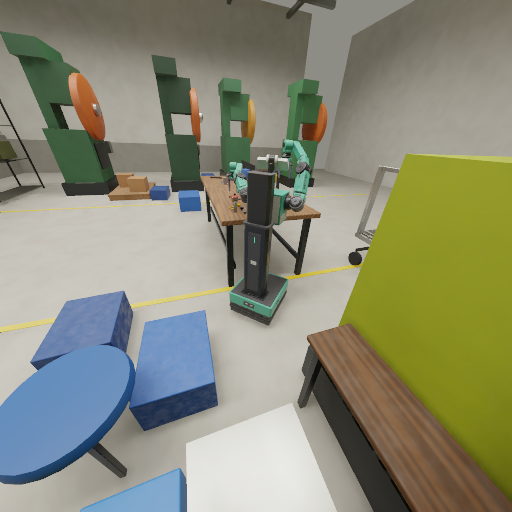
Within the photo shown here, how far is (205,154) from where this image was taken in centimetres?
809.1

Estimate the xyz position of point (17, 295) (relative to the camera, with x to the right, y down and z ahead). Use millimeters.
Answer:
(-2263, 375, 1846)

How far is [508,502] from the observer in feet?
1.60

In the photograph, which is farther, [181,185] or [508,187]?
[181,185]

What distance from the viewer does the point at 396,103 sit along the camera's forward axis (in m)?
6.57

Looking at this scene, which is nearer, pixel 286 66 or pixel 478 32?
pixel 478 32

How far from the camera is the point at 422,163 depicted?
57.6cm

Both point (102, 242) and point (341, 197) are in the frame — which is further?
point (341, 197)

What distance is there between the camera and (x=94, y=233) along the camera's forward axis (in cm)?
300.9

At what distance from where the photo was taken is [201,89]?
7.03 metres

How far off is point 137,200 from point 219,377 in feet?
15.13

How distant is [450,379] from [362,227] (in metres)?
1.96

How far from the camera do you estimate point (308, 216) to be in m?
1.83

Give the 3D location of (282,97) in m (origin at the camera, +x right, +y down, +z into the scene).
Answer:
(1.080, -6.461, 7.929)

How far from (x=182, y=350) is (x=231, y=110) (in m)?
6.82

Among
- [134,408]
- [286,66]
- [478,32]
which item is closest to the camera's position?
[134,408]

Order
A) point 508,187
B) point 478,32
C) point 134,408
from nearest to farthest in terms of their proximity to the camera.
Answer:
point 508,187
point 134,408
point 478,32

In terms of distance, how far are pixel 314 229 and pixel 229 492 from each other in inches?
140.63

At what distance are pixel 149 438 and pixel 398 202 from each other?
1.59 meters

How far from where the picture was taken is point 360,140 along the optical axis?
26.485 feet

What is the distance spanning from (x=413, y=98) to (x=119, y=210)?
8.92 metres

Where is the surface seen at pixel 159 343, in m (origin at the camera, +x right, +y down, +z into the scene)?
(-0.587, 0.532, 1.184)

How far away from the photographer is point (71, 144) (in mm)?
4228
